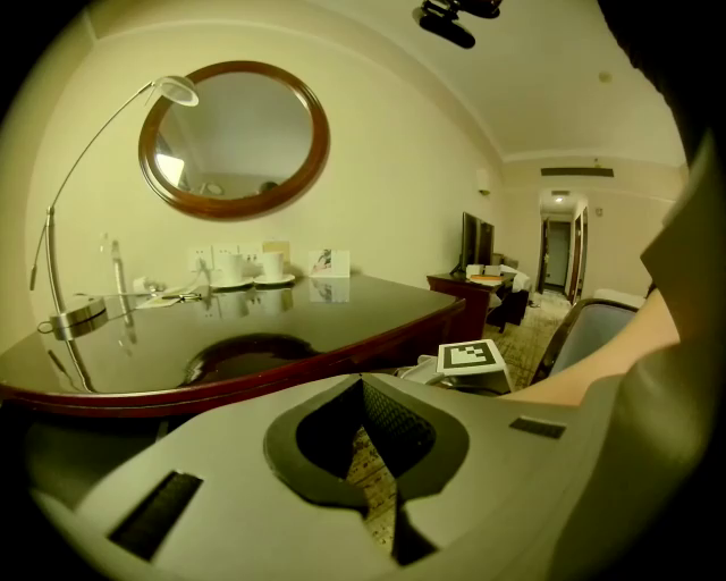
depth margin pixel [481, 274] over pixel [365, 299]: 606 mm
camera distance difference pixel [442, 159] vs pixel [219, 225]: 624 mm
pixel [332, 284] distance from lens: 558 mm
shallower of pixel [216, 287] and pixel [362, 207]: pixel [216, 287]
